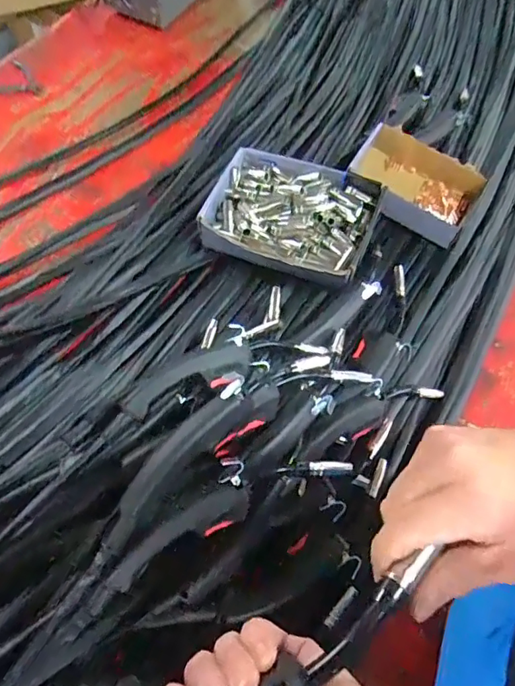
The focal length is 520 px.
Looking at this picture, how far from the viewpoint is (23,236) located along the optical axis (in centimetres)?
90.4

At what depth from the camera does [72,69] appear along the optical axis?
56.81 inches

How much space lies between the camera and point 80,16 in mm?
1328

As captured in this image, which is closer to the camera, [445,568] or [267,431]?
[445,568]

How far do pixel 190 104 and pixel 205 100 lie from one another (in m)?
0.033

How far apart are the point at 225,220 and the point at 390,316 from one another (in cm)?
29.2

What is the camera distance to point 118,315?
0.779 m

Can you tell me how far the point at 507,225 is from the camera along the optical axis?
881 mm

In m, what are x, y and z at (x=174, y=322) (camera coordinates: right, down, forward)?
(-0.127, -0.032, 0.787)

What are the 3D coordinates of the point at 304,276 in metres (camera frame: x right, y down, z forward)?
(0.068, -0.096, 0.744)

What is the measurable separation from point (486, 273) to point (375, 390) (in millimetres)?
339

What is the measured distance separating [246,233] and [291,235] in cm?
6.7

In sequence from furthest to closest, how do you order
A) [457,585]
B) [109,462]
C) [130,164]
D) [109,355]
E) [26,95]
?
[26,95] > [130,164] > [109,355] > [109,462] > [457,585]

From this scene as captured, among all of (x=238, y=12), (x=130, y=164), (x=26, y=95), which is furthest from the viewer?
(x=238, y=12)

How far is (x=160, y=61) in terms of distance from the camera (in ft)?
3.896

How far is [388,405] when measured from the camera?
0.667 meters

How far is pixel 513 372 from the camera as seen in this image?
0.773 metres

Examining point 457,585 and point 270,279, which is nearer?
point 457,585

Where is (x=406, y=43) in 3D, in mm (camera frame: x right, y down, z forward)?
(382, -767, 1318)

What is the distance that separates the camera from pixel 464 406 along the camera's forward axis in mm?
744

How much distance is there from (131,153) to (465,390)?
0.724m

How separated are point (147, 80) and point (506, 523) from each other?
1.233 m

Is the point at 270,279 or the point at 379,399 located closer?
the point at 379,399
